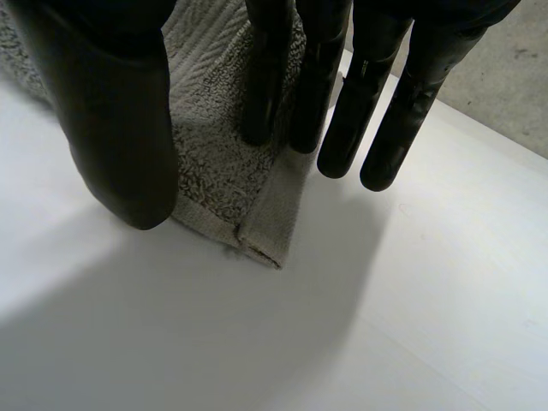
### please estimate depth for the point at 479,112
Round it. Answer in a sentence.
The camera's distance to the point at 479,112 comes out to 53cm.

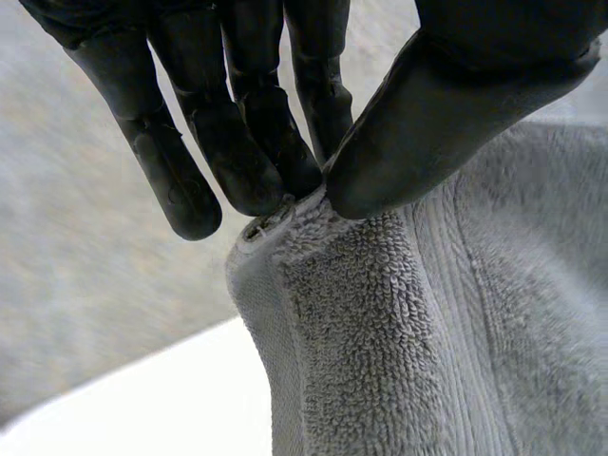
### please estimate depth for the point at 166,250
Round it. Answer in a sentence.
The camera's distance to the point at 166,250 comes out to 61cm.

